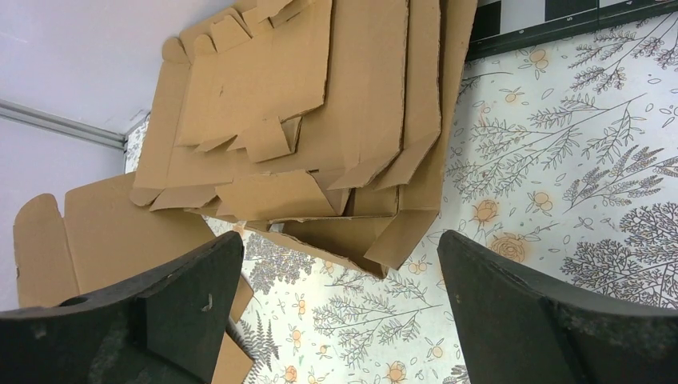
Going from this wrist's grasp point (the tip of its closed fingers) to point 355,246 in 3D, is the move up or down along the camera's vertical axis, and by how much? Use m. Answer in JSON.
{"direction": "down", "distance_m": 0.034}

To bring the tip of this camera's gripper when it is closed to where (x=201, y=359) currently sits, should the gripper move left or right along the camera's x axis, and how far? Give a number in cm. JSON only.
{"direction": "left", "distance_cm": 4.3}

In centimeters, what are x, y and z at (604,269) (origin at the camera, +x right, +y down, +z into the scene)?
(19.1, 5.3, 25.0)

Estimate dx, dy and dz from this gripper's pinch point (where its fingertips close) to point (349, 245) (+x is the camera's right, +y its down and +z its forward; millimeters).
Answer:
(9, 34, 219)

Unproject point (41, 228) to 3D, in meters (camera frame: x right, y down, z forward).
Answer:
(-0.448, 0.048, 0.510)

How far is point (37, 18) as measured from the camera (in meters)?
0.568

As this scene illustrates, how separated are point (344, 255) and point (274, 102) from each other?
262 mm

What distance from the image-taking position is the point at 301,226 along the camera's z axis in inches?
16.45

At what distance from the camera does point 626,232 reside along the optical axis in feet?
0.808

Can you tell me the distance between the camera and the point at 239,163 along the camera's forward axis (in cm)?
52.6

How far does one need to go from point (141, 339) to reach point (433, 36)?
32.0 centimetres

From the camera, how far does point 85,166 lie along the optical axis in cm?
84.3

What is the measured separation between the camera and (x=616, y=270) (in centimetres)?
24.5

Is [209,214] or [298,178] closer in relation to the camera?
[298,178]

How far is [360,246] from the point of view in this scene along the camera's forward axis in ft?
1.175

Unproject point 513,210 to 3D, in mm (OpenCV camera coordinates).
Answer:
(146, 12, 294)

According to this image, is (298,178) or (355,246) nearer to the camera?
(298,178)

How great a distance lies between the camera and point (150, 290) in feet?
0.273

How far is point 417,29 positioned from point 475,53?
6.1 centimetres

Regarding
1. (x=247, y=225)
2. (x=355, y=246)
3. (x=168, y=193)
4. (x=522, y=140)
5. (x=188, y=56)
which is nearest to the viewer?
(x=522, y=140)

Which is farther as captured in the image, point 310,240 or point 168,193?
point 168,193

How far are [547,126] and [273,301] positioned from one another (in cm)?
35.7

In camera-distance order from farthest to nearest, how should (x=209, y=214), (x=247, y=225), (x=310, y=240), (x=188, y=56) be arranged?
(x=188, y=56), (x=209, y=214), (x=247, y=225), (x=310, y=240)

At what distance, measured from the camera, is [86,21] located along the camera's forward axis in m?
0.585

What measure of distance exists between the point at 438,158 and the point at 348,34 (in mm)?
232

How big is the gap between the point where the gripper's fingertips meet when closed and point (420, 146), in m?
0.174

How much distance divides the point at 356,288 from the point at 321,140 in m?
0.177
